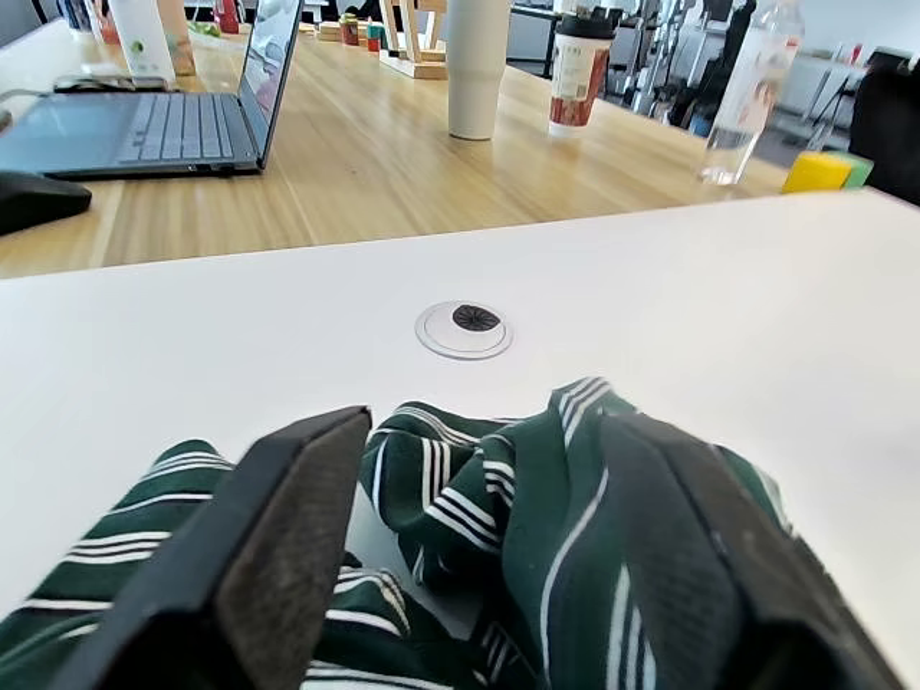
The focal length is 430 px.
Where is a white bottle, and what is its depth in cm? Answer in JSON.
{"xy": [774, 35], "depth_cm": 48.1}
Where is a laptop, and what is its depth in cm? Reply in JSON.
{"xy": [224, 150], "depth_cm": 44.0}
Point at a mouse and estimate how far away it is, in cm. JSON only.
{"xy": [33, 200], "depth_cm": 31.6}
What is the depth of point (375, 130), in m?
0.58
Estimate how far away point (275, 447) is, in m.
0.07
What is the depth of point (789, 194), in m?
0.57
